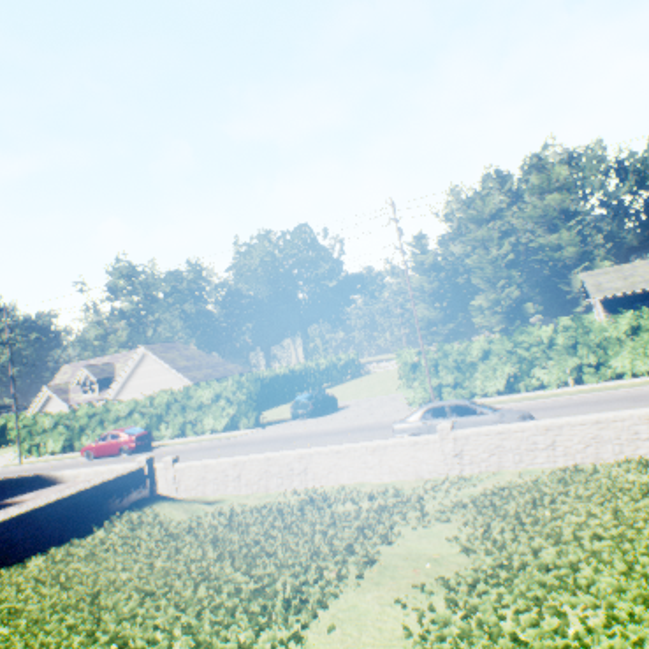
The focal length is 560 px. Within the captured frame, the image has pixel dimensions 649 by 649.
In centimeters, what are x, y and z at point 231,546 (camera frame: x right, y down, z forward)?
(-186, 428, 1149)

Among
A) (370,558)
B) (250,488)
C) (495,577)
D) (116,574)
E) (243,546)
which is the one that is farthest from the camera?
(250,488)

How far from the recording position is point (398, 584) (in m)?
7.75

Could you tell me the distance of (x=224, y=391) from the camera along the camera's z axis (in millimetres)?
38643

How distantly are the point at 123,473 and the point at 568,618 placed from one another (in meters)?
13.8

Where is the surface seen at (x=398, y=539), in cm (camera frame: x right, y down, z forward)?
(128, 376, 1053)

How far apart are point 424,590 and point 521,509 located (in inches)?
174

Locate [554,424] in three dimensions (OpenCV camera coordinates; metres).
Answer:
(6.23, 2.66, 15.92)

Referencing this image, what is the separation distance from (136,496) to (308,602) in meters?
11.6

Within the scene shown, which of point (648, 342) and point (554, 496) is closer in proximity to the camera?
point (554, 496)

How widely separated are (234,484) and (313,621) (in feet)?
44.0

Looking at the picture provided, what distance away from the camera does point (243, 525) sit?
13986mm

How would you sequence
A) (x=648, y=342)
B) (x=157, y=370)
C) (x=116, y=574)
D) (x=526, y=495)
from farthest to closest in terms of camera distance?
(x=157, y=370)
(x=648, y=342)
(x=526, y=495)
(x=116, y=574)

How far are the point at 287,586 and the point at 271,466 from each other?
11.0 meters

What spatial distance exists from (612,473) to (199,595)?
10.3m

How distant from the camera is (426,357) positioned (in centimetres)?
3361

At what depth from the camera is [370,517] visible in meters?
12.5

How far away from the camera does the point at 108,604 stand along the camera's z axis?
8327mm

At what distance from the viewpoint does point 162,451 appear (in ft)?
116

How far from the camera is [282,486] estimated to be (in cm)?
1906

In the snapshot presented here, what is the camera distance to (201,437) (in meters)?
38.2

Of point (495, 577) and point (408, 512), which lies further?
point (408, 512)

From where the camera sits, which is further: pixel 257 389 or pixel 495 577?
pixel 257 389
